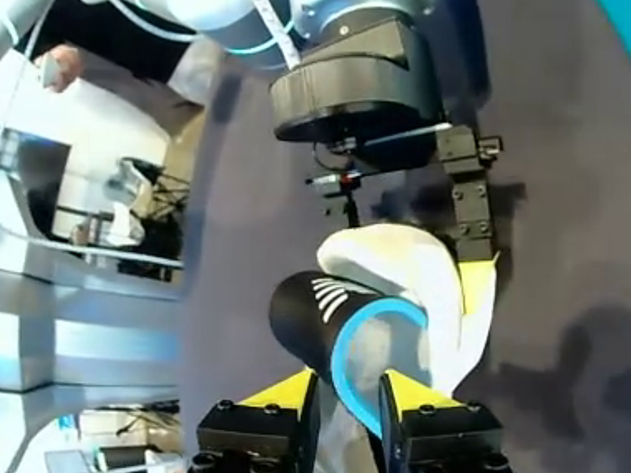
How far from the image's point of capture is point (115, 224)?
213.3 cm

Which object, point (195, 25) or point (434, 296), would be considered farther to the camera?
point (195, 25)

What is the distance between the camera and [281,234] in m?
0.392

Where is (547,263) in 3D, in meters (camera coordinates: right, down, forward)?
(0.154, 0.017, 0.197)

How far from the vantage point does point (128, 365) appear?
70.2 cm

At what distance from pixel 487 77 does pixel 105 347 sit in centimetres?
83.4

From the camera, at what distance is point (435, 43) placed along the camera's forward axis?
0.972ft

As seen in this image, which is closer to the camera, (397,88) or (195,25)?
(397,88)

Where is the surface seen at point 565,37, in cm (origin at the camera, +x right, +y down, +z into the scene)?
(20.3, -17.1, 20.2)

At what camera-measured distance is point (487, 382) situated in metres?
0.207

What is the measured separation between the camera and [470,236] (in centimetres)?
18.2

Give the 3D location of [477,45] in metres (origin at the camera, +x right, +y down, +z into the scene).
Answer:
(0.144, -0.178, 0.262)

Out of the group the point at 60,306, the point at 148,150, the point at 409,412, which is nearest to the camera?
the point at 409,412

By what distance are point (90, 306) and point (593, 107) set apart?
0.913 metres

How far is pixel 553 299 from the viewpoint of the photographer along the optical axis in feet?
0.618

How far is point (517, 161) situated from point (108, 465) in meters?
2.750

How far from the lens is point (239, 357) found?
1.330 feet

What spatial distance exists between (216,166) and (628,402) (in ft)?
1.909

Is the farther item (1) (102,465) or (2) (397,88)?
(1) (102,465)

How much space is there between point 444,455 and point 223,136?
1.839 feet

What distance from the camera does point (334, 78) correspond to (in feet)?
0.454

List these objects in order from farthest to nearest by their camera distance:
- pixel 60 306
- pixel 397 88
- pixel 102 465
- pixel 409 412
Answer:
pixel 102 465 → pixel 60 306 → pixel 397 88 → pixel 409 412

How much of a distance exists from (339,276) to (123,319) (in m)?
0.740
